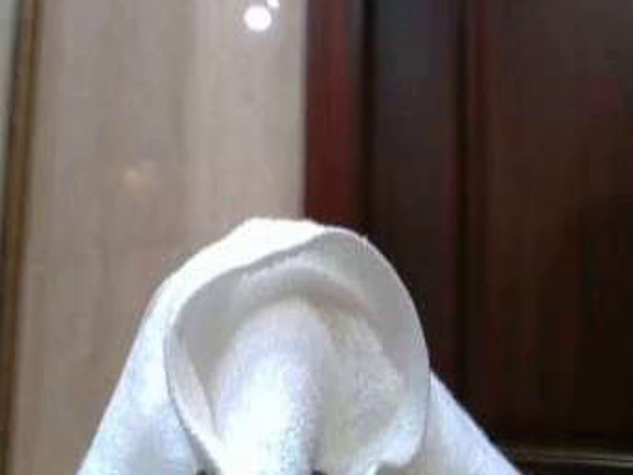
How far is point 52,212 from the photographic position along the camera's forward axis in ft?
2.812

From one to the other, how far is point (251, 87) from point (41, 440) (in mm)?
465

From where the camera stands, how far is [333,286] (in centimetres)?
21.4

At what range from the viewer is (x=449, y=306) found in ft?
2.731

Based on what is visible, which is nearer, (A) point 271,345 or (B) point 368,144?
(A) point 271,345

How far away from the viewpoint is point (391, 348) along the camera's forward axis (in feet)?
0.704

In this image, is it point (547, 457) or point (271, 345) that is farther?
point (547, 457)

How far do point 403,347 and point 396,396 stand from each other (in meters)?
0.013

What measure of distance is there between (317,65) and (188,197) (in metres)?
0.218

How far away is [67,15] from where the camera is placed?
918mm

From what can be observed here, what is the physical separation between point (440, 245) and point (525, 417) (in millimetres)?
195

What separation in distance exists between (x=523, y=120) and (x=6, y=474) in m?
0.751

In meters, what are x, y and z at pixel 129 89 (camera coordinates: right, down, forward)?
(-0.279, -0.165, 0.873)

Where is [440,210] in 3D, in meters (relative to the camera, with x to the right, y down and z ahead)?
(0.163, -0.026, 0.856)

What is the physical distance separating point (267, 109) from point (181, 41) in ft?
0.531

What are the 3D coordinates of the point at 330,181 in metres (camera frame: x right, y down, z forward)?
(0.013, -0.053, 0.785)

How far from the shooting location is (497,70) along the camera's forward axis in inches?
34.20

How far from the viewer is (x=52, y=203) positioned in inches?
33.84

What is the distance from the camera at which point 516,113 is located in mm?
856

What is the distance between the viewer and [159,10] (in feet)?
2.911

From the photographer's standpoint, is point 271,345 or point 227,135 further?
point 227,135
